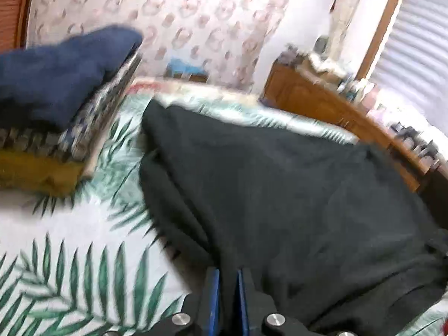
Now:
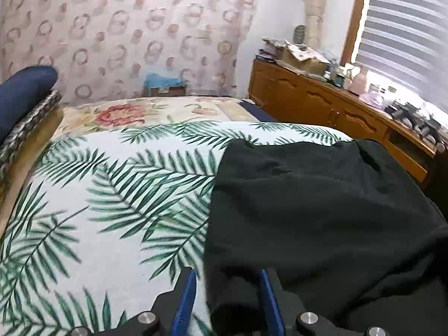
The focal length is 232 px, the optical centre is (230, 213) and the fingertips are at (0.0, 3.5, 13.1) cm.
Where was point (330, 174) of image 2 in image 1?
[336, 170]
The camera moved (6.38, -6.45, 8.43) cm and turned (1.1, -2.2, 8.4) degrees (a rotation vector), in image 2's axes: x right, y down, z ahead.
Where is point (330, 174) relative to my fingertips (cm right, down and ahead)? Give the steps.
Match in image 1: (336, 170)
Lens distortion: too large to triangulate
Depth ~ 25.3 cm
Right of the camera ~ 11.9 cm
Down from the camera ~ -4.7 cm
Offset = (right, down, depth) - fingertips = (11.9, -4.7, 25.3) - (0.0, 3.5, 13.1) = (11.9, -8.2, 12.2) cm
Between the fingers? no
